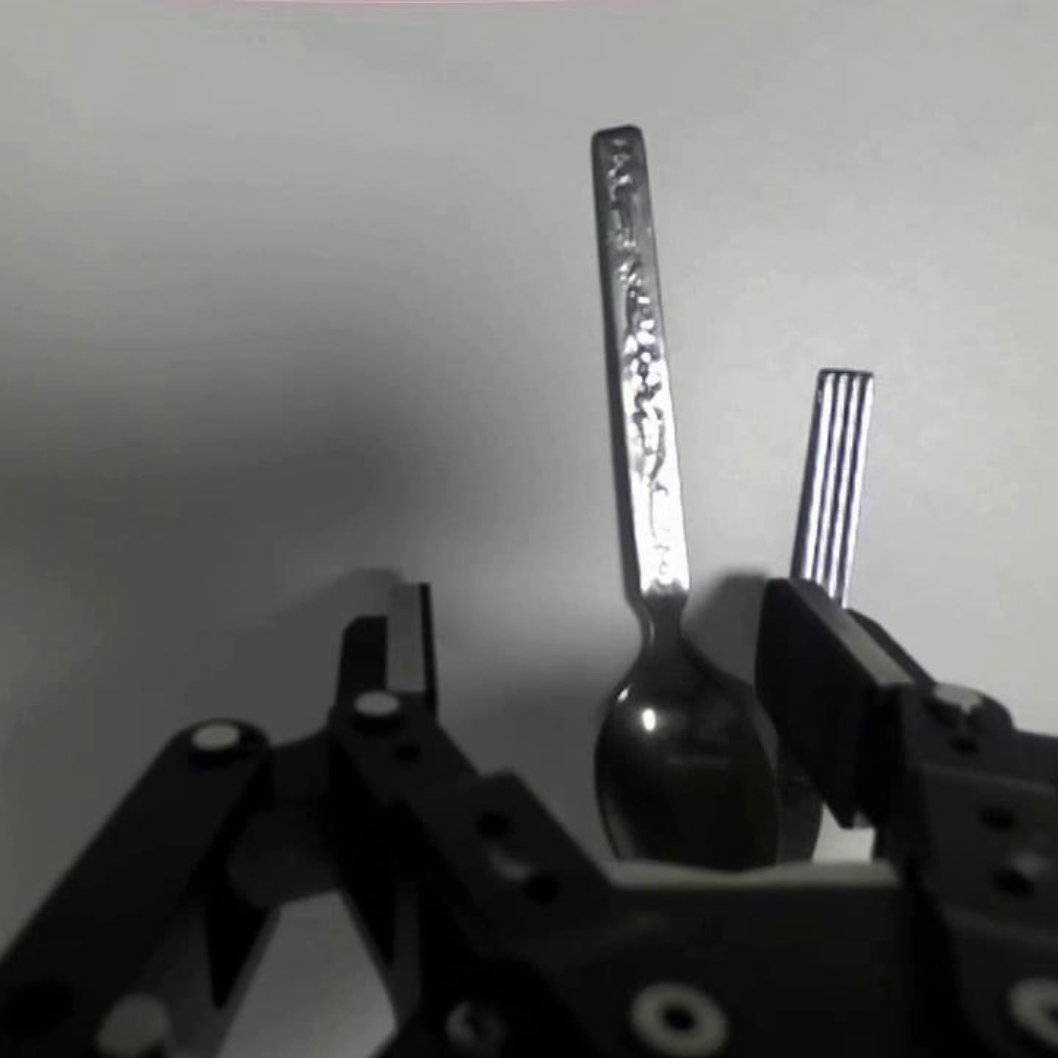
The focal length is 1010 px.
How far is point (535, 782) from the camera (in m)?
0.174
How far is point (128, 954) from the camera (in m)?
0.085
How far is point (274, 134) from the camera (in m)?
0.166
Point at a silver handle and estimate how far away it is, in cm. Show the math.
Location: (622, 185)
Opposite edges: (615, 129), (663, 597)
Apparent size = √((663 - 615)² + (597 - 129)²) = 470 px
Actual size ≈ 7.7 cm
Depth = focal length · actual size / apparent size = 1010 · 7.7 / 470 = 16.5 cm
